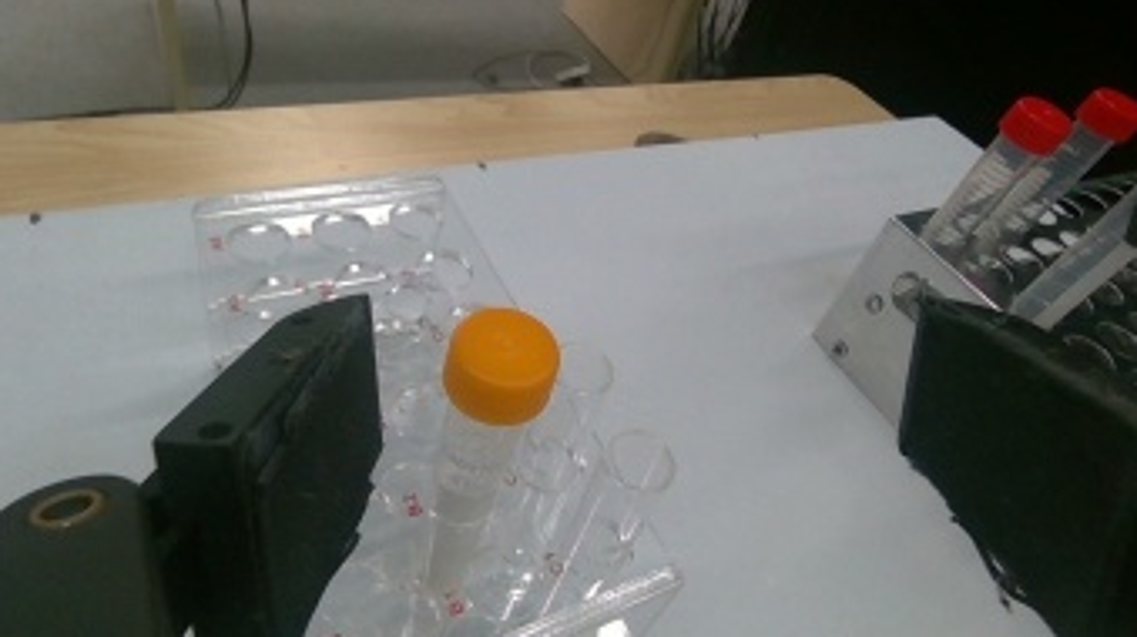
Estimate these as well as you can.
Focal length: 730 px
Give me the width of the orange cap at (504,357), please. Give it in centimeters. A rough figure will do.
My estimate is 2 cm.
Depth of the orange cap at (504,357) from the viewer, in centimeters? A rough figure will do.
The depth is 13 cm.
